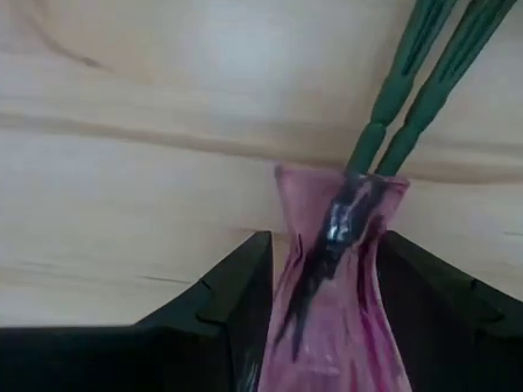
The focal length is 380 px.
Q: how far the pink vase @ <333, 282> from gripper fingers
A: The distance from the fingertips to the pink vase @ <333, 282> is 0.013 meters.
